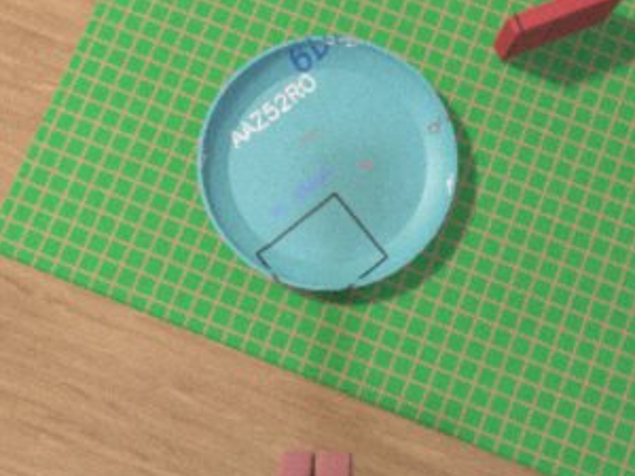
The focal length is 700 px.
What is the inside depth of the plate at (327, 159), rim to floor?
1.0 cm.
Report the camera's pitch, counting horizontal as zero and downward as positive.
83 degrees.
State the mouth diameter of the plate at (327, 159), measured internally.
12.7 cm.
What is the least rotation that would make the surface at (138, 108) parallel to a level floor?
0 degrees.
